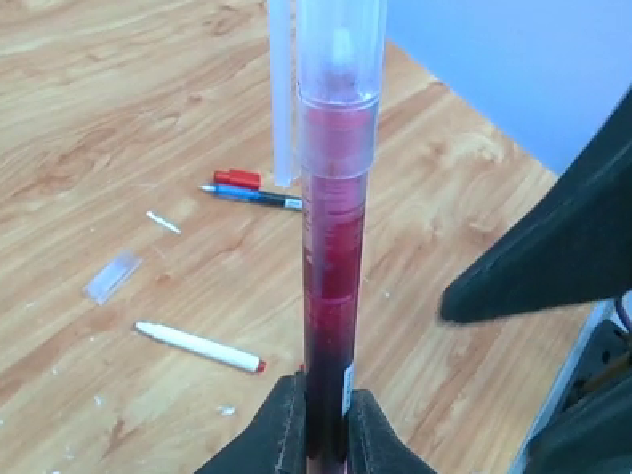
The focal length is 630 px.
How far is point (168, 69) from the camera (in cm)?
51.6
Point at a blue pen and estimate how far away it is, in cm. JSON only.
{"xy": [228, 192], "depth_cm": 46.2}
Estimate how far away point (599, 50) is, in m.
0.621
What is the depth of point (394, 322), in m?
0.466
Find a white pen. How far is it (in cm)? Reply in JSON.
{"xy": [228, 354], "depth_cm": 39.0}
